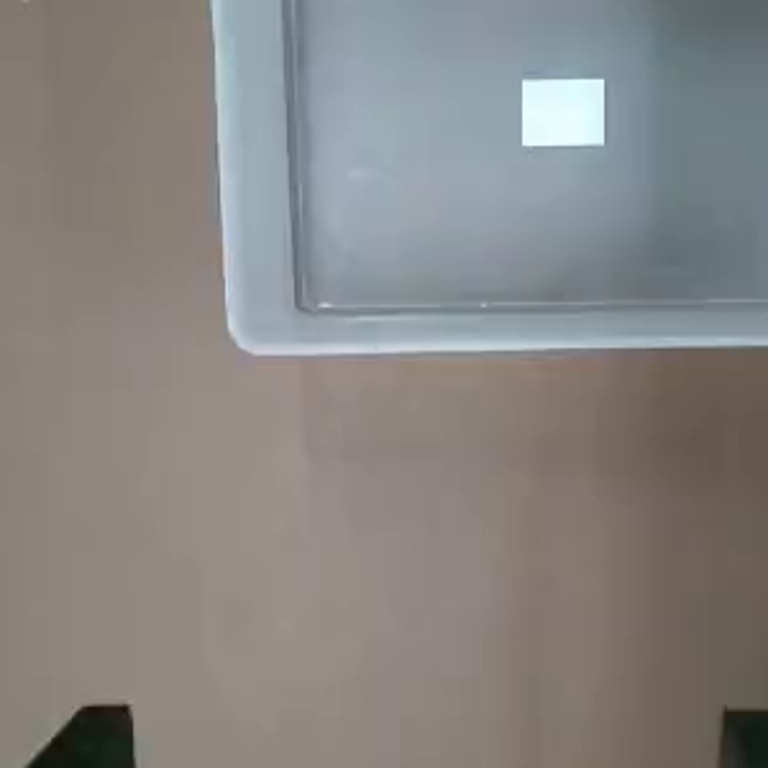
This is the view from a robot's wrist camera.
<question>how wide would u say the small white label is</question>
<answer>The true width of the small white label is 4.4 centimetres.</answer>
